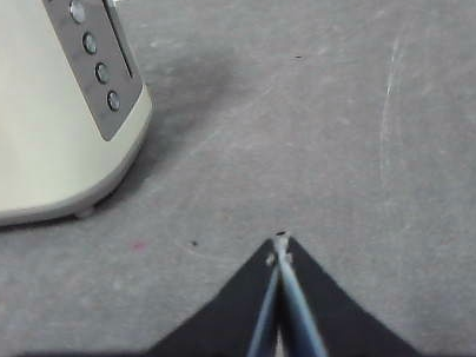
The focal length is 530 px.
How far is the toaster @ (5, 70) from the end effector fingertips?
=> 0.235 m
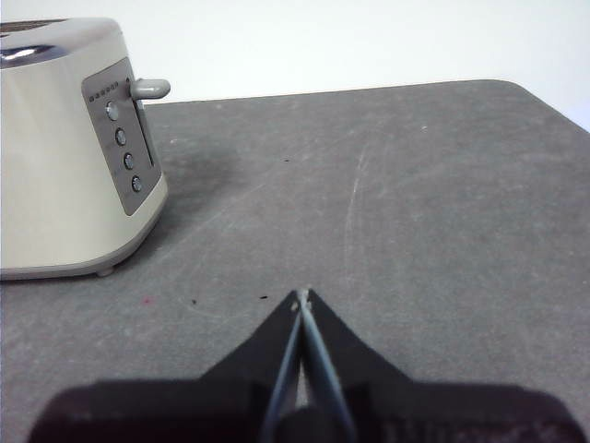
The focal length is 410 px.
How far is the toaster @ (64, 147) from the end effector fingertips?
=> 0.241 m
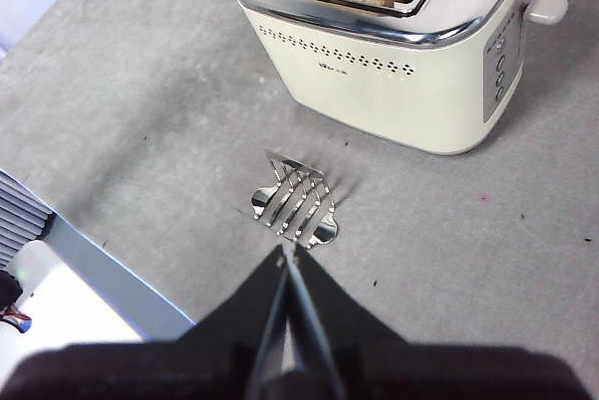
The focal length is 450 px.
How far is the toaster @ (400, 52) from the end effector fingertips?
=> 0.259 m
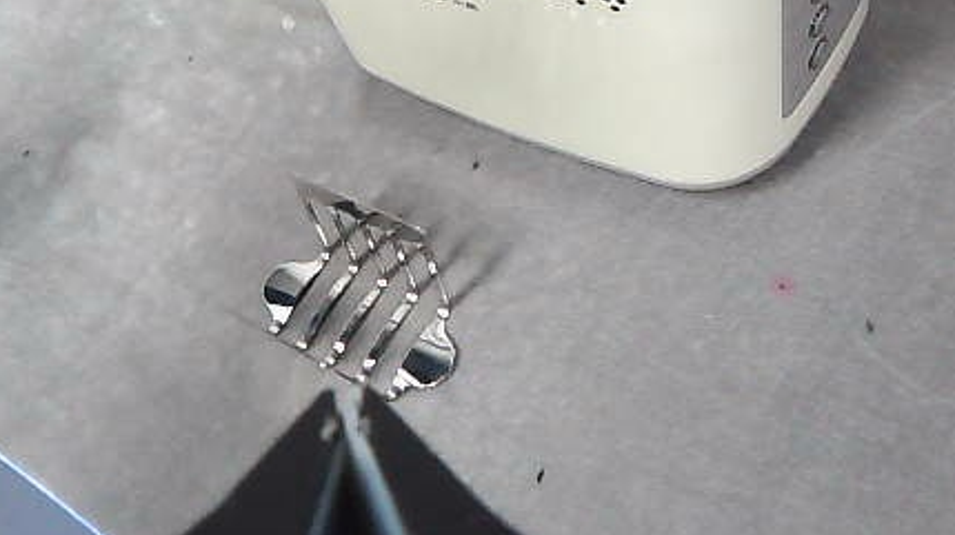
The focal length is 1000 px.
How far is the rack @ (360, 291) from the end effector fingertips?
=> 0.379 m
